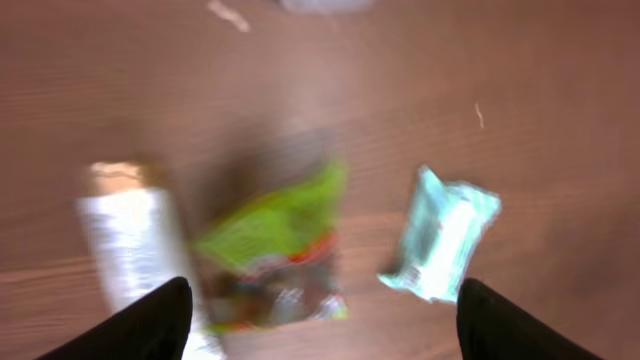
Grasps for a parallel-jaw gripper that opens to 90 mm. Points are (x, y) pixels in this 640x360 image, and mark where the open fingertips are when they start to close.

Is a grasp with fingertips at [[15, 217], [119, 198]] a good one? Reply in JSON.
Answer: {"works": false, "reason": "finger_hits_object"}

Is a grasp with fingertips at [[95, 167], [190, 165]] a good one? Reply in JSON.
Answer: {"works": false, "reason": "off_balance"}

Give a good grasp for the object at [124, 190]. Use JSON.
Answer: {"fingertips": [[92, 230], [185, 218]]}

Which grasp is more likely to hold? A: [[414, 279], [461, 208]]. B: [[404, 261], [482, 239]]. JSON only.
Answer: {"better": "B", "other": "too_narrow"}

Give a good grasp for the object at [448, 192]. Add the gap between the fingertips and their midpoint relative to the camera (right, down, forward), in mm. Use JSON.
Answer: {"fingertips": [[403, 224], [470, 263]], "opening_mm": 87, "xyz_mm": [118, 64, 331]}

